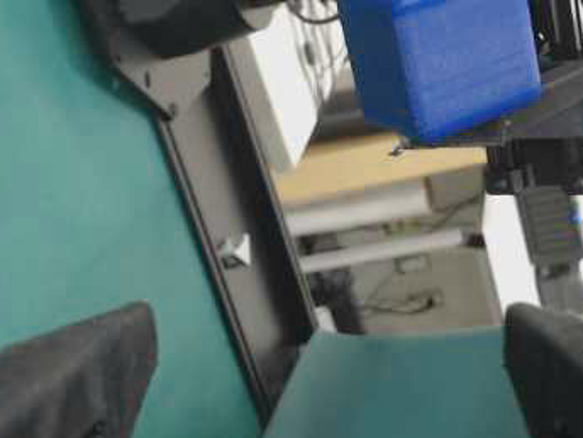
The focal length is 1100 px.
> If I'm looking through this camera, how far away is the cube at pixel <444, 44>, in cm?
Around 28.1 cm.
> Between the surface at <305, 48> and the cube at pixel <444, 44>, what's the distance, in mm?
Around 918 mm, point to point.
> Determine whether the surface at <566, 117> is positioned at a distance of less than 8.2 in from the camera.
no
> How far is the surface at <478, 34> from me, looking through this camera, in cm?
Somewhere near 28.4 cm.
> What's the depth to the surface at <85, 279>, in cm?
The camera is 64.7 cm from the surface at <85, 279>.
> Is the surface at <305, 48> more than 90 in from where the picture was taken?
no
